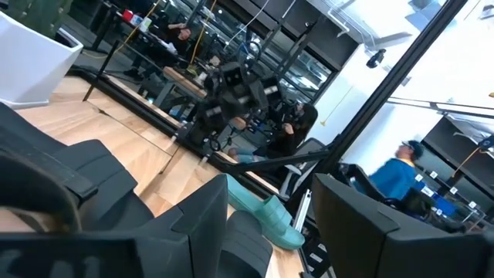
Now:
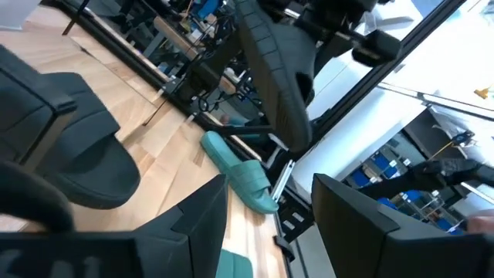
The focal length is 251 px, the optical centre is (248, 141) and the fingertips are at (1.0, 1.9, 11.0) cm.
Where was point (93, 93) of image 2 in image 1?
[111, 155]
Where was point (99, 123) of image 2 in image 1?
[117, 183]
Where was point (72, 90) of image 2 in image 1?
[93, 157]
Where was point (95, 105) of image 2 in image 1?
[113, 167]
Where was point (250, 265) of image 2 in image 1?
out of view
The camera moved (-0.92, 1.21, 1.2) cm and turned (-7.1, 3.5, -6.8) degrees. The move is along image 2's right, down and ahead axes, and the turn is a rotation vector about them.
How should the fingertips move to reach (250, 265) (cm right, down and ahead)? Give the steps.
In image 1: out of view, so can't triangulate
Depth ≈ 30.3 cm
Right of the camera = (x − centre x) × depth / focal length = (250 − 248) × 30.3 / 251 = 0.2 cm
Down from the camera = (y − centre y) × depth / focal length = (265 − 141) × 30.3 / 251 = 15.0 cm
From the fingertips = (right, down, depth) − fingertips = (0.2, 15.0, 30.3) − (1.0, 1.9, 11.0) = (-0.8, 13.1, 19.3) cm
Between the fingers? no
